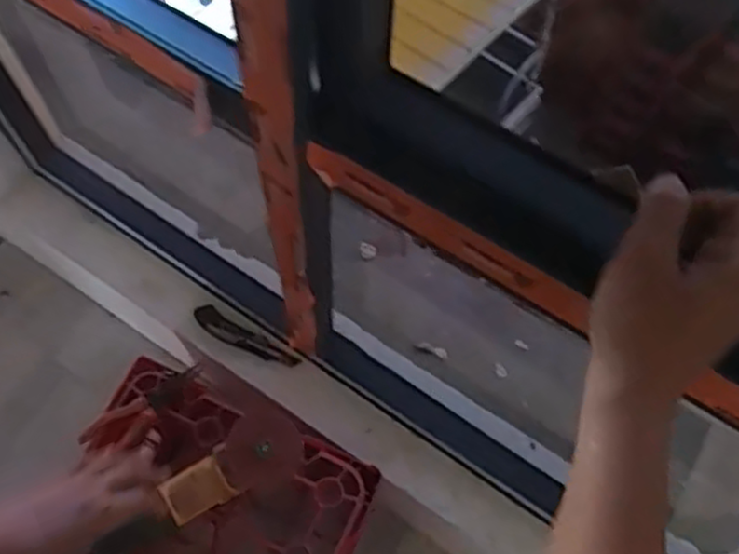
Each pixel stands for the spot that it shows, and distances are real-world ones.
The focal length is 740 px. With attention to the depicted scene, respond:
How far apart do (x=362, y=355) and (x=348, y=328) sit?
47 millimetres

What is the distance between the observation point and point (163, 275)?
1.185 metres

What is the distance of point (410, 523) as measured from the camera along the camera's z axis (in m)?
1.341

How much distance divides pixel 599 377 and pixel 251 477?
743mm

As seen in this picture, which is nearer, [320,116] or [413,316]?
[320,116]

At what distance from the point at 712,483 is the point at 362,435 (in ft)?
2.399

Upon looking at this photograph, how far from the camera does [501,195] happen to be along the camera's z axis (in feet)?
1.873

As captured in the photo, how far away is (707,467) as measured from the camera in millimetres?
1434

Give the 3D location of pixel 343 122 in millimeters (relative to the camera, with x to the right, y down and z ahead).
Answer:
(-21, -122, 578)

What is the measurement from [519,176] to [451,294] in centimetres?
101.2

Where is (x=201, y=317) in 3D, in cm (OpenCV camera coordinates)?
(-26.4, 6.3, 114.3)

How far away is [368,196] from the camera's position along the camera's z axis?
21.91 inches

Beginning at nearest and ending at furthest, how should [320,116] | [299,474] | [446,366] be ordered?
[320,116], [299,474], [446,366]

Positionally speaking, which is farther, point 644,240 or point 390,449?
point 390,449

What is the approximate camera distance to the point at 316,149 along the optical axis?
1.827 ft

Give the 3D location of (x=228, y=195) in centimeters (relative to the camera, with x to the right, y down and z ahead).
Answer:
(-30.0, -17.3, 155.1)

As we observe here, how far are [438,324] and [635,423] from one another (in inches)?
47.72

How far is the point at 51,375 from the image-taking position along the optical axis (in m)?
1.410

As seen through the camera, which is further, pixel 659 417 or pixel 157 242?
pixel 157 242

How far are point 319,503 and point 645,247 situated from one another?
74.6 cm

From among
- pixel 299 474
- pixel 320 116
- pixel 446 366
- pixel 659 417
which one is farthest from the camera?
pixel 446 366

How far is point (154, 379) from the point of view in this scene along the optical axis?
105.6 centimetres

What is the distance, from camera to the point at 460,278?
155.5 centimetres
